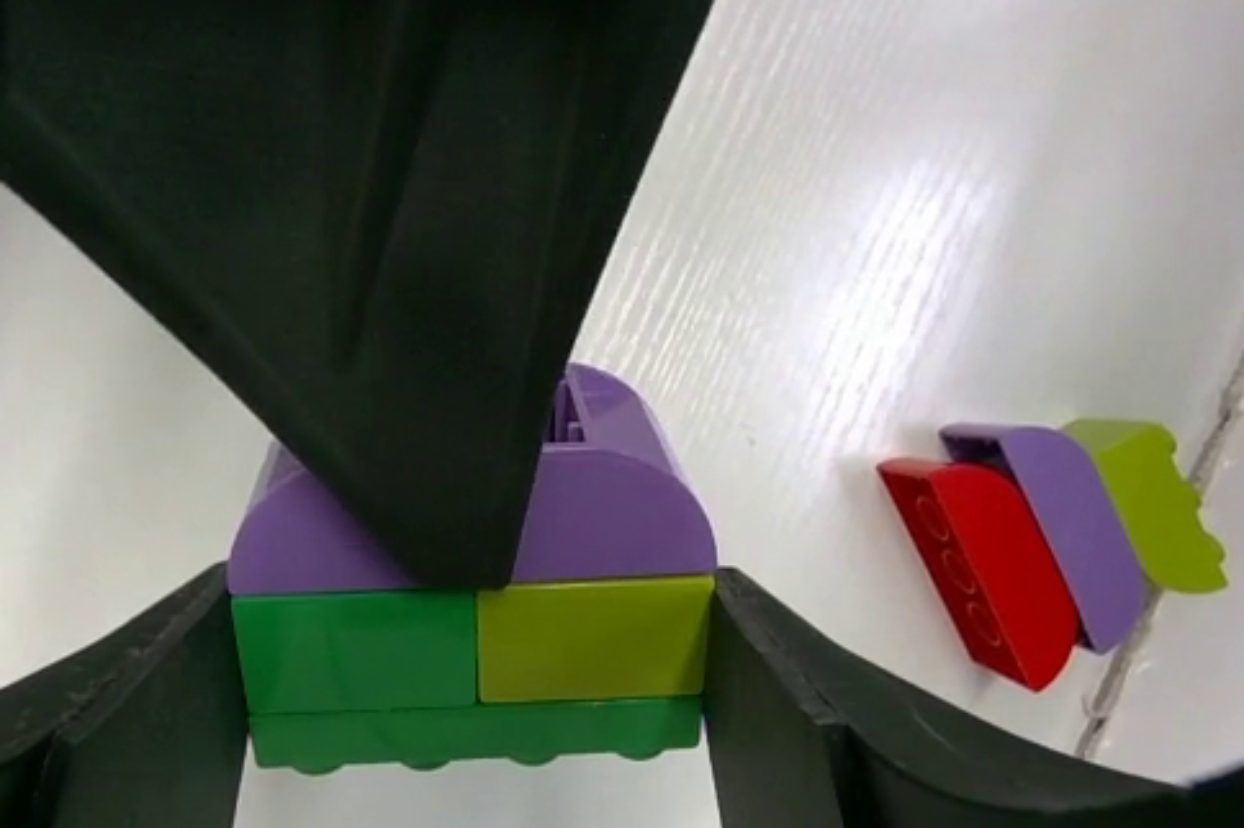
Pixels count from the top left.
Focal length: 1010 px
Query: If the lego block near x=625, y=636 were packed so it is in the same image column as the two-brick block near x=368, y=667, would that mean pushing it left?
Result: Yes.
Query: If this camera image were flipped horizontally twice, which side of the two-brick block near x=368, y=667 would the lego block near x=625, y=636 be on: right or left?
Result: Right.
